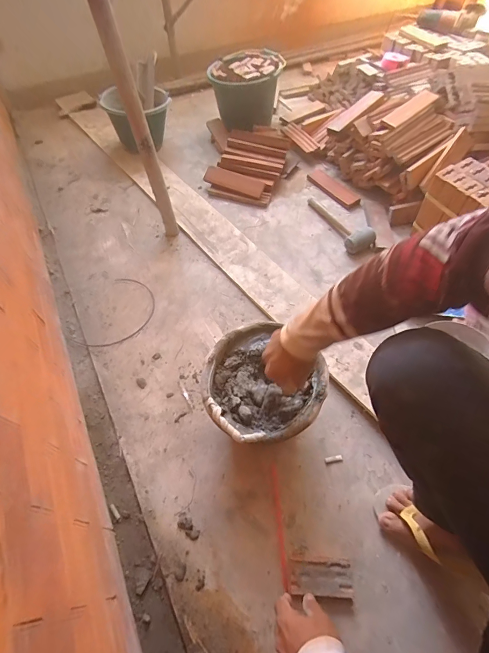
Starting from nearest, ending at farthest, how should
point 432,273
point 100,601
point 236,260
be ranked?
1. point 432,273
2. point 100,601
3. point 236,260

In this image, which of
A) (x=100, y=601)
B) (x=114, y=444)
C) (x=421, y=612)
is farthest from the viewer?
(x=114, y=444)

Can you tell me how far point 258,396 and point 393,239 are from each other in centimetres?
76.9

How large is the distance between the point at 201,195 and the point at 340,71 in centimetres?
84.6

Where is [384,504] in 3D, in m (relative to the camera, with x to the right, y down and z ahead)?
(0.279, 0.355, 0.695)

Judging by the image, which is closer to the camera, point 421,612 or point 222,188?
point 421,612

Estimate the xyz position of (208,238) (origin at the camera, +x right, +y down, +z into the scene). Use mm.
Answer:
(-119, -289, 1148)

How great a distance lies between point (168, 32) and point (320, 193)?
1.175 meters

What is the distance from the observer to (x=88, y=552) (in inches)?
21.80

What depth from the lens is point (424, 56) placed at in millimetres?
1377

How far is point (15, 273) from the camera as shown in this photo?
76.1cm

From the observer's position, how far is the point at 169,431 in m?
0.805

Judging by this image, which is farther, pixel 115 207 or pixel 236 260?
pixel 115 207

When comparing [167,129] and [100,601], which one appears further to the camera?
[167,129]

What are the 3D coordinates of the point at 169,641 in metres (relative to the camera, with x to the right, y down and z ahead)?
(-0.131, 0.547, 0.606)

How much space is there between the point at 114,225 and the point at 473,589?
131.4cm

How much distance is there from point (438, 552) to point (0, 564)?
0.642m

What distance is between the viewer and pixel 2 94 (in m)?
1.615

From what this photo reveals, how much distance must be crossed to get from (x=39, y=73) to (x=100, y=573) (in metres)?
2.016

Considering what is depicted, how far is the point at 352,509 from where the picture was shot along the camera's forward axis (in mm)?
697

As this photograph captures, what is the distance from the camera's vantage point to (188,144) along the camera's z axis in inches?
59.44

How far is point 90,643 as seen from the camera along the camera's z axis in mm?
449

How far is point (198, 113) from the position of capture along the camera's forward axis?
1601 millimetres
